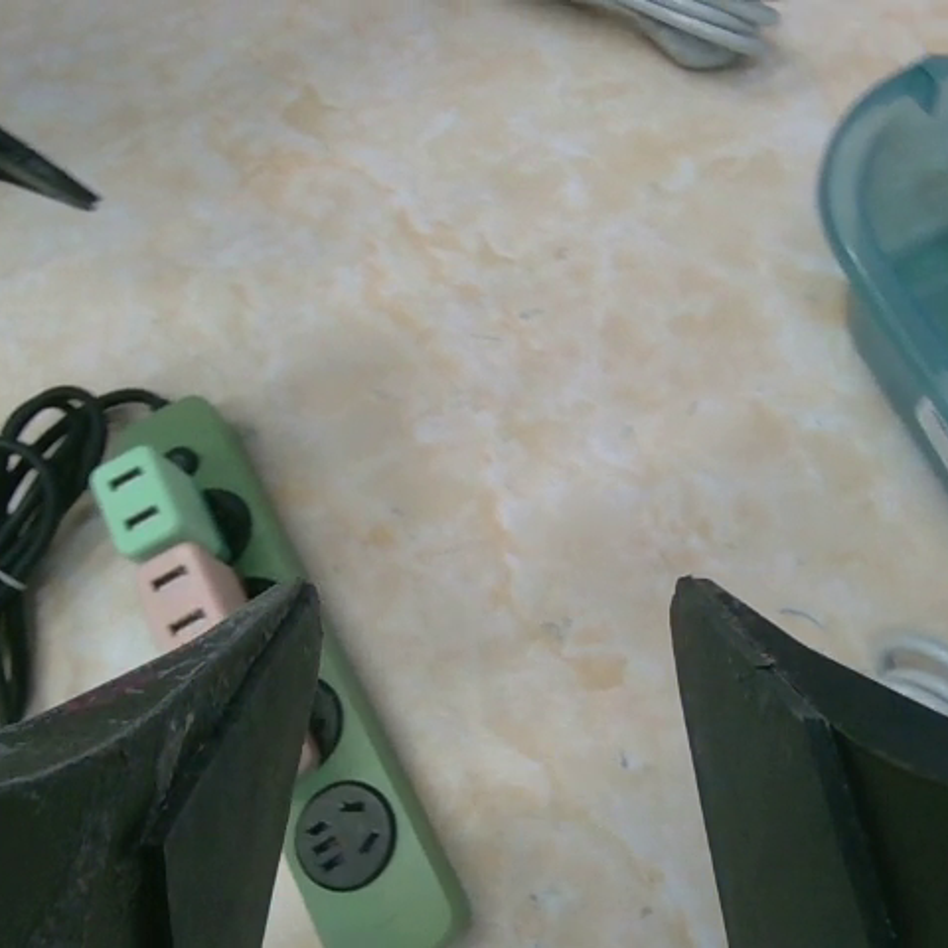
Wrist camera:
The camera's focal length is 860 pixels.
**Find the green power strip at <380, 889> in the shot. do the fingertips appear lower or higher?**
higher

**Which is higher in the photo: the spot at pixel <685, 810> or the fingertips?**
the fingertips

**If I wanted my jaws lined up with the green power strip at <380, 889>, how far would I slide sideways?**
left 4.6 cm

